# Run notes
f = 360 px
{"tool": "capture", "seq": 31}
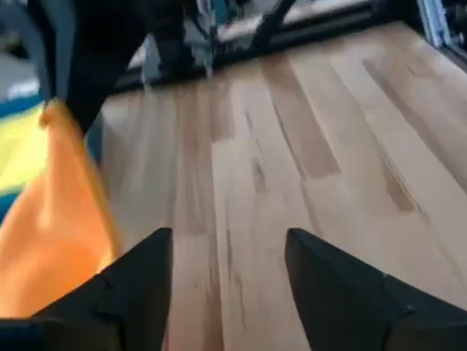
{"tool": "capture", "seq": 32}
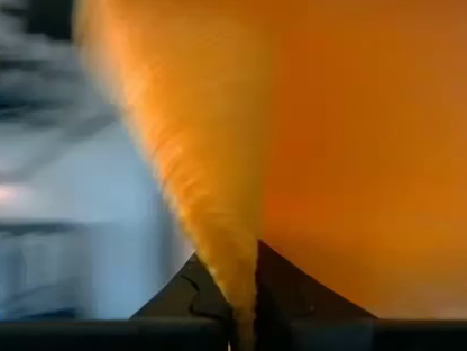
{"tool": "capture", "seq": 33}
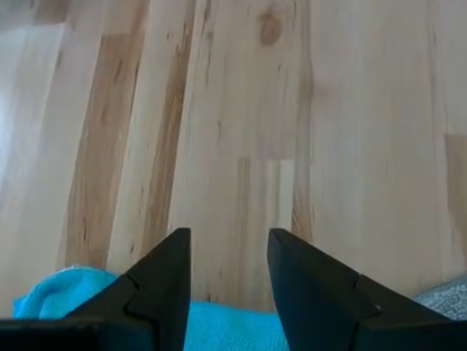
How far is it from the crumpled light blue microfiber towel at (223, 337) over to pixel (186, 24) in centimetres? 24.7 cm
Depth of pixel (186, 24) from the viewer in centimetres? 30.9 cm
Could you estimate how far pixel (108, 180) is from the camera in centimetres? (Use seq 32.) 272.7 cm
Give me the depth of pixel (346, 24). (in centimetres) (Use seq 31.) 59.1 cm
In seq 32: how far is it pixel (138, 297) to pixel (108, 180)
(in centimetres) 92.1 cm
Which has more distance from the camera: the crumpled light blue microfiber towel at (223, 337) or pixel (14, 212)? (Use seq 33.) pixel (14, 212)
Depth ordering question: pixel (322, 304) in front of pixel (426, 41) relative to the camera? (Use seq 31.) yes
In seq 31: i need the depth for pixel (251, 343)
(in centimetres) 26.4 cm
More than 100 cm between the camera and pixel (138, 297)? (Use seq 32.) yes
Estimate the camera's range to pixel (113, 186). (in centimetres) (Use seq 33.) 27.8 cm
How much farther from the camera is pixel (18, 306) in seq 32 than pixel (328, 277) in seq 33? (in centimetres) 264.2 cm
